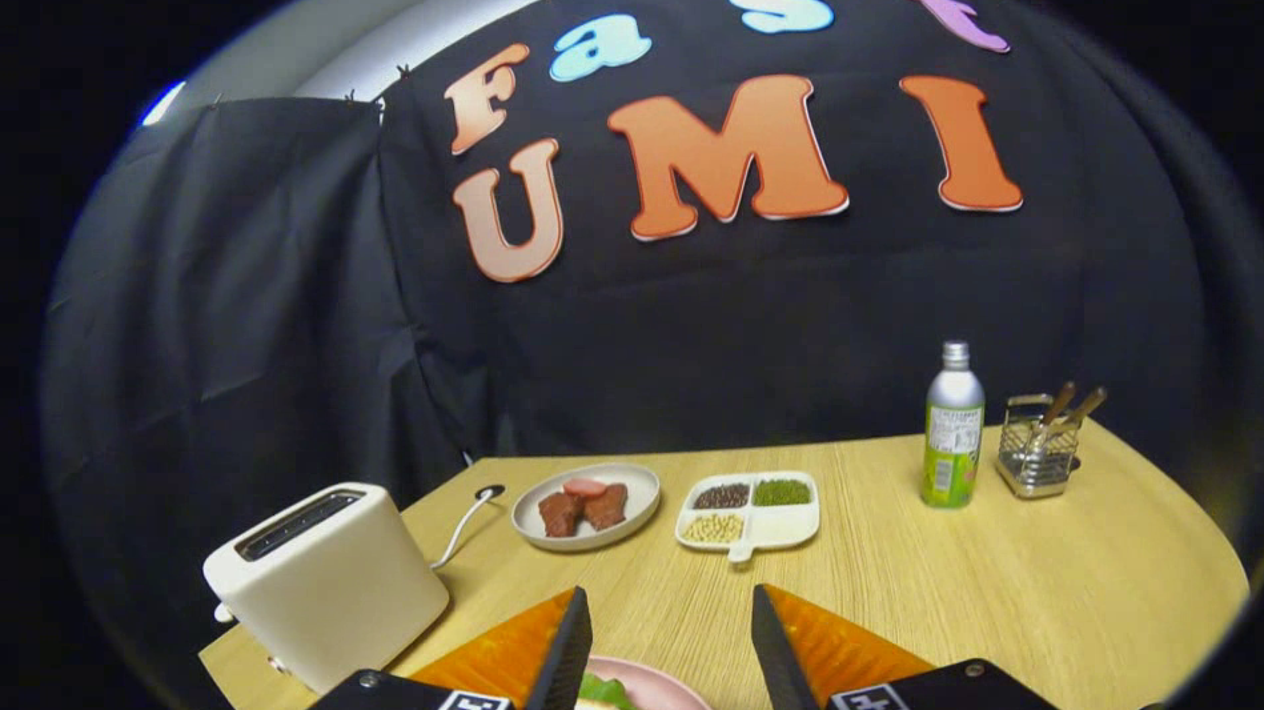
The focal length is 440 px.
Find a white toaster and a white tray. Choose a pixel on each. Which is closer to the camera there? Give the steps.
White toaster: at (322, 580), depth ≈ 23.9 cm
White tray: at (779, 526), depth ≈ 43.4 cm
Comparison: 23.9 < 43.4
Closer: white toaster
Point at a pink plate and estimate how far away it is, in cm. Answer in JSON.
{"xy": [666, 700], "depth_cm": 23.2}
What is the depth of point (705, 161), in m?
0.604
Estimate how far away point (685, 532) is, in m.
0.461
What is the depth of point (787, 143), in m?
0.540
